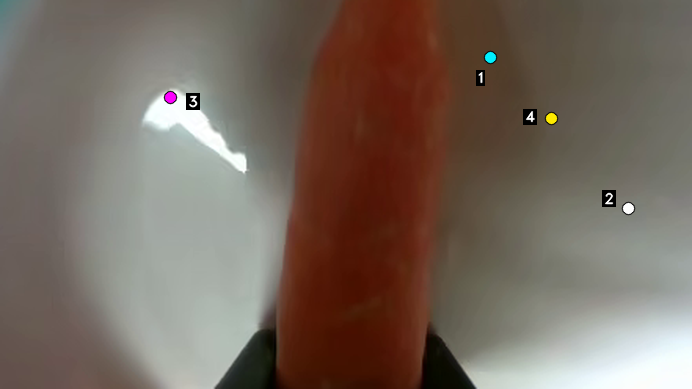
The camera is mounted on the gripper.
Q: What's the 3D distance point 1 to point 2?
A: About 3.5 cm.
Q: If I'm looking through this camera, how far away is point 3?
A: About 6.9 cm.
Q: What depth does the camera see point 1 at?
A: About 6.6 cm.
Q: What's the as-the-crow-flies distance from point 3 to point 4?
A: About 5.3 cm.
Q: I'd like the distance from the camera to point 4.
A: About 7.1 cm.
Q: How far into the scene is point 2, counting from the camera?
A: About 7.9 cm.
